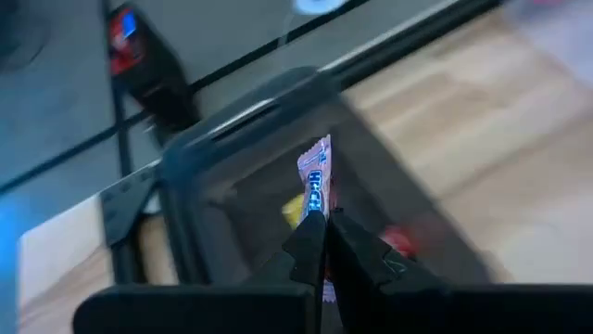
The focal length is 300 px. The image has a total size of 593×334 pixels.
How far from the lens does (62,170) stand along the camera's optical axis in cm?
152.4

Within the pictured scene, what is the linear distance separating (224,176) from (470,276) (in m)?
0.216

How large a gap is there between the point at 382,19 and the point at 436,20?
1361 mm

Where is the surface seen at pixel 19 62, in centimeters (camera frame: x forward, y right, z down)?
(206.1, -193.5, -74.3)

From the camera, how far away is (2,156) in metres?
1.683

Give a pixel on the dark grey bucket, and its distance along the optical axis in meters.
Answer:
(231, 139), 0.246 meters

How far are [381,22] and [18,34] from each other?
2.631 metres

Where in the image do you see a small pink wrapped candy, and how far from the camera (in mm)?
(314, 172), 123 mm

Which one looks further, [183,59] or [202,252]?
[183,59]

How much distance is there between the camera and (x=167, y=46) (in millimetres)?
1523

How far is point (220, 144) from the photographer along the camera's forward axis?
24.4 cm

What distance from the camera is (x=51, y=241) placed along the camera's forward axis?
12.05 inches

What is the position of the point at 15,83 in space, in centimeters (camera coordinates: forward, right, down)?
(196.4, -187.5, -56.7)

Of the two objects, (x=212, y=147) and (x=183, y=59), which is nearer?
(x=212, y=147)

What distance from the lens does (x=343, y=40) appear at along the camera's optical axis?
1.488 m

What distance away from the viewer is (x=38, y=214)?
1.438 meters

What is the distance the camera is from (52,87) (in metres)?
1.848

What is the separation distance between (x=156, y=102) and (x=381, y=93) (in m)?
1.160

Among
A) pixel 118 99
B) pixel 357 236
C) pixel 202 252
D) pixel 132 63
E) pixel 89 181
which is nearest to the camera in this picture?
pixel 357 236
